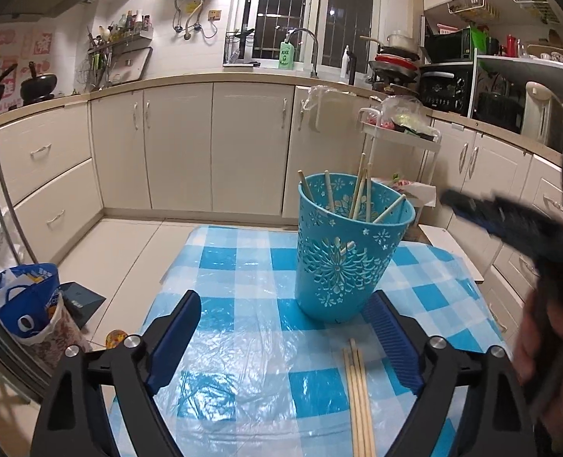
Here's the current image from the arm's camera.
### Tell me the distance between the camera and the teal perforated utensil holder at (x=343, y=256). I need it in m.
0.221 m.

### Tell me the distance between the camera and the blue-and-white checked tablecloth at (x=239, y=279). I need it in m.
0.338 m.

### Tell me the distance between the camera and the spot at pixel (x=415, y=63). I need it in m.
1.126 m.

### Tell me the distance between the camera and the spot at pixel (x=199, y=179). I need it in m.
1.151 m.

### Tell me the distance between the camera and the spot at pixel (x=128, y=211). I need it in m.
1.218 m.

### Tell me the distance between the camera and the spot at pixel (x=268, y=208). I need it in m.
1.254 m.

### what's the real distance the teal perforated utensil holder at (x=343, y=256) to the blue-and-white checked tablecloth at (x=239, y=279)
I need it in m.
0.175 m.

### Let me know the depth of the spot at pixel (x=481, y=275). I need it in m.
0.643 m.

